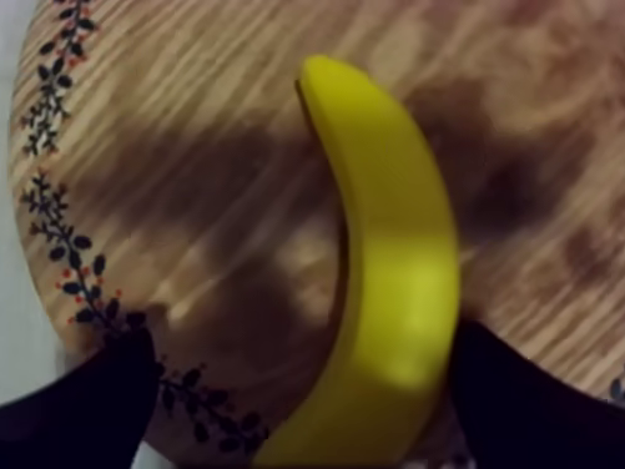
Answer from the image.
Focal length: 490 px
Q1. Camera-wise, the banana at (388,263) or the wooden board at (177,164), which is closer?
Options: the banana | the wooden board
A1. the banana

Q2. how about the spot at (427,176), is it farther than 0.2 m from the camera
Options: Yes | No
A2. No

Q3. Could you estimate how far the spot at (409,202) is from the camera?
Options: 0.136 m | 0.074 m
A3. 0.136 m

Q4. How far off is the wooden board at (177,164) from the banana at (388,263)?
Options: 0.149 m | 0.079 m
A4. 0.079 m

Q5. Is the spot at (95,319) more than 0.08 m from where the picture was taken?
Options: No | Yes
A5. Yes

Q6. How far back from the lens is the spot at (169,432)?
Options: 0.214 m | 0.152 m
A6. 0.152 m

